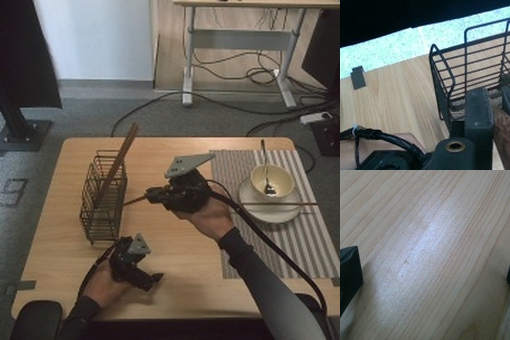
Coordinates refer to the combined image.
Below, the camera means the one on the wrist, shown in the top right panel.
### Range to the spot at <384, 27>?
The depth is 131.5 cm.

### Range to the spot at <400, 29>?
The depth is 136.3 cm.

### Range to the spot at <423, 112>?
The depth is 39.2 cm.

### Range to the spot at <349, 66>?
The depth is 150.4 cm.

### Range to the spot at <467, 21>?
The depth is 157.9 cm.

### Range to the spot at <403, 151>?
The depth is 24.0 cm.

